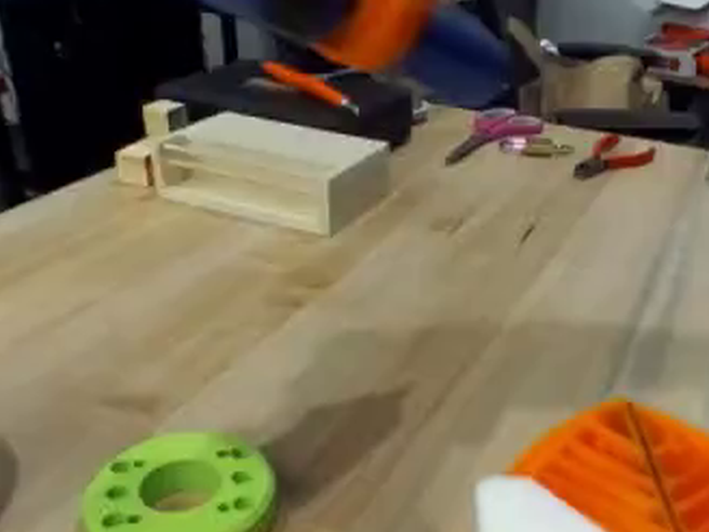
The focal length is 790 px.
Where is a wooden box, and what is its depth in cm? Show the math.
Pixel: (269, 169)
Edges: (157, 151), (384, 194)
Size in the image = √((384 − 157)² + (194 − 151)²) = 231 px
True size ≈ 20.9 cm
Depth = focal length × true size ÷ size in the image = 790 × 20.9 ÷ 231 = 71.5 cm
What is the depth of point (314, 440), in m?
0.442
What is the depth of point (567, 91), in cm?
175.9
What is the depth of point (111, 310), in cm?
55.0
